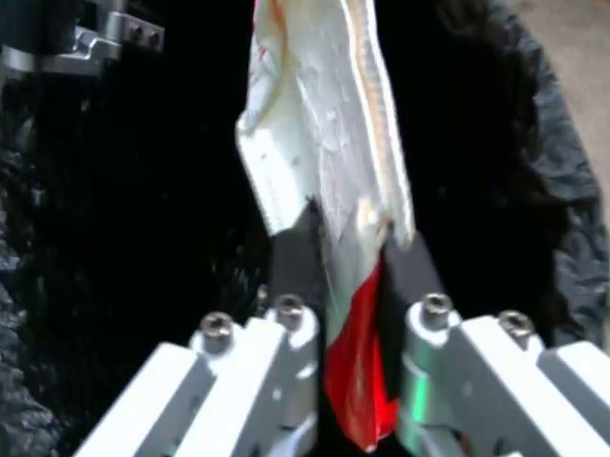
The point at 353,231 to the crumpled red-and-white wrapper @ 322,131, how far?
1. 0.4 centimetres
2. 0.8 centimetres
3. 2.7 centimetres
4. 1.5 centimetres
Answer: 3
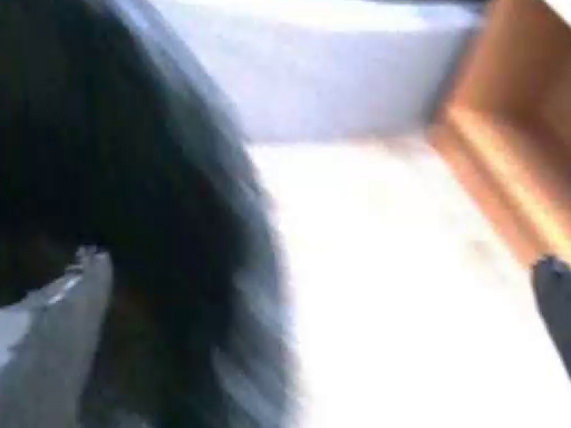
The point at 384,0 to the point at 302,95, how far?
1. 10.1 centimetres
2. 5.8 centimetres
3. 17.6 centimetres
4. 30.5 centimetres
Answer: 3
